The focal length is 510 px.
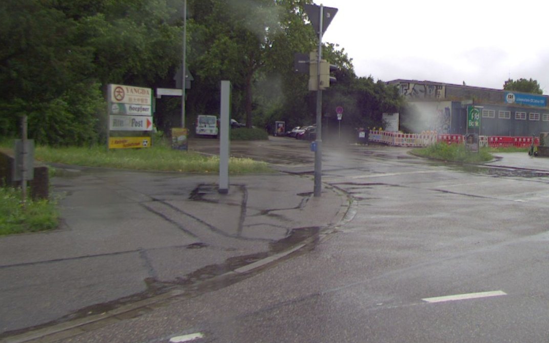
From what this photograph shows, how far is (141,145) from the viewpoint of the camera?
69.8 feet

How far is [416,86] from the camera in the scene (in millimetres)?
51938

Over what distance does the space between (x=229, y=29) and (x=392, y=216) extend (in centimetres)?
4514

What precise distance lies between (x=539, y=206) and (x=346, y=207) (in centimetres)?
398

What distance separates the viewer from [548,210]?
9.25 meters

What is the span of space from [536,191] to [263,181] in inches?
280

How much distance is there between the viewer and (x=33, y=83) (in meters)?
24.0

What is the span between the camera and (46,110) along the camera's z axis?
24.2 metres

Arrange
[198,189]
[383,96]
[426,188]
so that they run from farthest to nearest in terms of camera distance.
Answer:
[383,96], [426,188], [198,189]

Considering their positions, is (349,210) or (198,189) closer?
(349,210)

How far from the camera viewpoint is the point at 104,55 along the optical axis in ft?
137

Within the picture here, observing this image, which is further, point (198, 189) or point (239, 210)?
point (198, 189)

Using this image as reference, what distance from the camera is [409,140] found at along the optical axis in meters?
40.4

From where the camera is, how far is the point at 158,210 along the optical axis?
30.5 ft

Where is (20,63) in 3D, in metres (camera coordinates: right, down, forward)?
(-10.99, -4.62, 24.14)

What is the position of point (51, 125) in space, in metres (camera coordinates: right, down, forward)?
(-9.63, -1.99, 24.04)

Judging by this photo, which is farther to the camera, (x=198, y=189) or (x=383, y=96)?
(x=383, y=96)

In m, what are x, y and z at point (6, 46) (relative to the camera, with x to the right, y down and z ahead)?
(-11.52, -5.30, 24.05)

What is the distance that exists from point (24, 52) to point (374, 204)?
64.9 ft

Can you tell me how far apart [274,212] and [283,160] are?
12529mm

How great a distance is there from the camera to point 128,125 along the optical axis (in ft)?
67.3

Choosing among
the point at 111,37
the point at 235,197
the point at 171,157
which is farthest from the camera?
the point at 111,37

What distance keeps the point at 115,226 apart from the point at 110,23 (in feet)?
109
